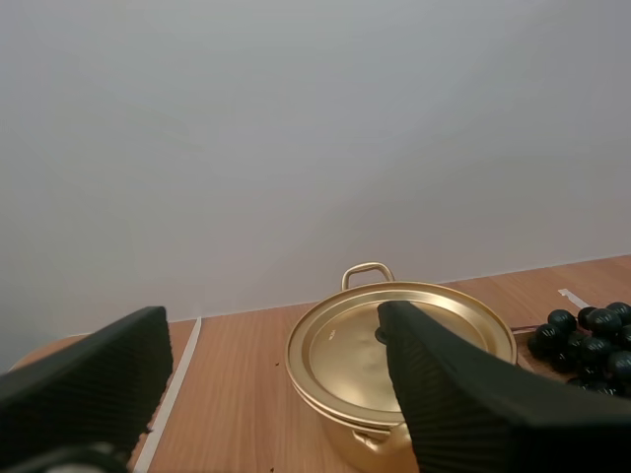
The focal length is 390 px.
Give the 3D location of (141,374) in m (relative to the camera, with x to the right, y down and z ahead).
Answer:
(-0.048, 0.037, 0.102)

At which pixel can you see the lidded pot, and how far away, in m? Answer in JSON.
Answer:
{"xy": [345, 345], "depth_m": 0.298}

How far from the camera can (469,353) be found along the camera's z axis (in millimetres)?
80

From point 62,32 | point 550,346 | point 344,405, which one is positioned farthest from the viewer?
point 62,32

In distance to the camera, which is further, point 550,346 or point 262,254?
point 262,254

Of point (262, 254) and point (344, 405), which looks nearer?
point (344, 405)

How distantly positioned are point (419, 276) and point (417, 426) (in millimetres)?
433

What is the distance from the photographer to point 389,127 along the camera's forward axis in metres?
0.444

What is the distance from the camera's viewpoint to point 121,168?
43.9 centimetres

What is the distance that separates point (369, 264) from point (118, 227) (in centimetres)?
30.7

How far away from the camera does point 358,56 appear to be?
41.7 cm

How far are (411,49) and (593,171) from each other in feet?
0.914

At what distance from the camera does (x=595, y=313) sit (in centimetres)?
29.8

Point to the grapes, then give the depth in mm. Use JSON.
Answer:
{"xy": [592, 335], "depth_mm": 296}

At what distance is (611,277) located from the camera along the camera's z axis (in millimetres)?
479

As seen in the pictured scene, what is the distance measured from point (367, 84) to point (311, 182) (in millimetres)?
128

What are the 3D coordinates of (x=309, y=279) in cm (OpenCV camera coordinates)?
(-1.8, 5.8, 50.3)

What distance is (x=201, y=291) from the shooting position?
500mm

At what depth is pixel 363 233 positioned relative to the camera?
0.486 m
